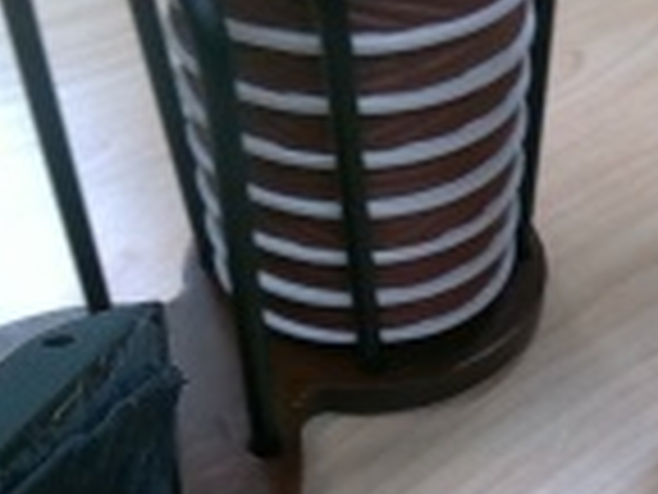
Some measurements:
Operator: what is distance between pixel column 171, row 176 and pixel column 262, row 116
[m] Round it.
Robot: About 0.14 metres
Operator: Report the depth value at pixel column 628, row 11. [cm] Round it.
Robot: About 45 centimetres
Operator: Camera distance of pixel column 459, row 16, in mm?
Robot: About 211 millimetres
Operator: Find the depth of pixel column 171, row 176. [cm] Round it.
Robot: About 36 centimetres
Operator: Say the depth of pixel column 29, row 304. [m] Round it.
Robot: About 0.31 metres
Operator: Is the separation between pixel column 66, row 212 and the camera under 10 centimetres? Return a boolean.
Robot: False
